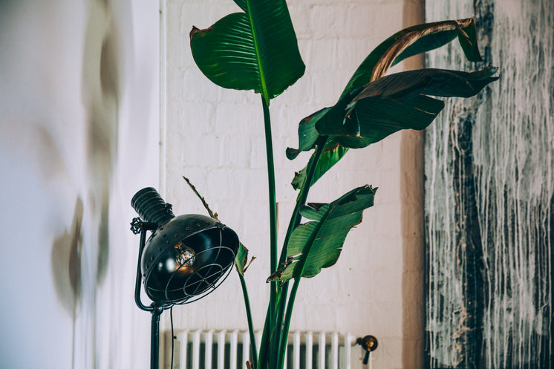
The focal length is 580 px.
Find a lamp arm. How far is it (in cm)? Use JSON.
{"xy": [139, 275], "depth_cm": 172.8}
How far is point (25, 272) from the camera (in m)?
1.499
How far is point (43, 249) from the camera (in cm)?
158.2
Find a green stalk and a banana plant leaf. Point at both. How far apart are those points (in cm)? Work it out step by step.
Green stalk: at (303, 194), depth ≈ 180.4 cm
Banana plant leaf: at (373, 73), depth ≈ 164.5 cm
Difference across the image ≈ 39.2 cm
Depth difference = 180.4 − 164.5 = 15.9 cm
Distance = √(difference across the image² + depth difference²) = √(39.2² + 15.9²) = 42.3 cm
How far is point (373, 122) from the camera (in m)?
1.617
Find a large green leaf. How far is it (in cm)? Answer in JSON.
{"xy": [323, 234], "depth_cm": 177.3}
